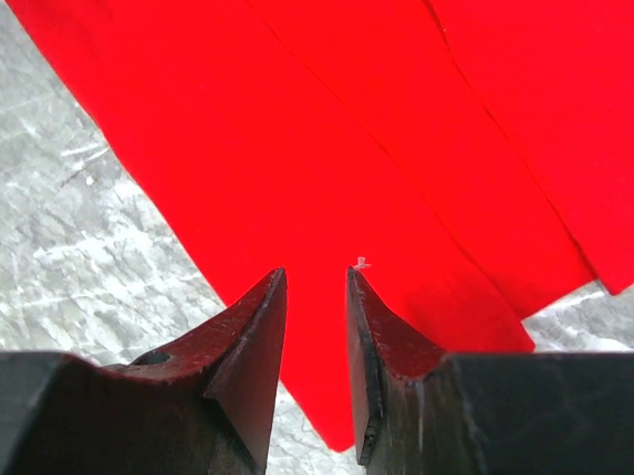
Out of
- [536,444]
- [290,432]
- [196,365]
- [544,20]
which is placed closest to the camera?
[536,444]

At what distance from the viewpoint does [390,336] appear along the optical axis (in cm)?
8.9

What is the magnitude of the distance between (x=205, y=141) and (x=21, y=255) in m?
0.14

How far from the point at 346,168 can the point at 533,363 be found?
18.5 cm

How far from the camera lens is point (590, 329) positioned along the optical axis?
0.663 ft

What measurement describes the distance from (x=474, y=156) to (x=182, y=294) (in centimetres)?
17.0

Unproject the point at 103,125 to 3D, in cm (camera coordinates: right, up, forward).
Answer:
(-11.4, 6.0, 23.3)

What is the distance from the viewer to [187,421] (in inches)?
2.11

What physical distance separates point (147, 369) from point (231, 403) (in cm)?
1.5

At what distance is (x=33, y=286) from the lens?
26.6 centimetres

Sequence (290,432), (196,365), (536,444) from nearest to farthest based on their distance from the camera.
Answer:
1. (536,444)
2. (196,365)
3. (290,432)

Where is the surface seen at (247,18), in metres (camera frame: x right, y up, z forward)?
(-0.034, 0.108, 0.212)

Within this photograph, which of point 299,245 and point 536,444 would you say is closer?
point 536,444

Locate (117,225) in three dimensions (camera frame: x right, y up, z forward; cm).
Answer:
(-11.3, 0.7, 24.9)

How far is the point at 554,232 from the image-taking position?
19.8 centimetres

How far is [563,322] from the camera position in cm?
20.4

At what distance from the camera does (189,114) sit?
22.4 cm

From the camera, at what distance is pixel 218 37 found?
0.22m

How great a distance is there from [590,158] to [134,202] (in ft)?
0.76

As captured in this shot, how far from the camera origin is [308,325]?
0.23m

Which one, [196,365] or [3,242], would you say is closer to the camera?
[196,365]

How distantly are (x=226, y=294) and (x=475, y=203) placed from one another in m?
0.13
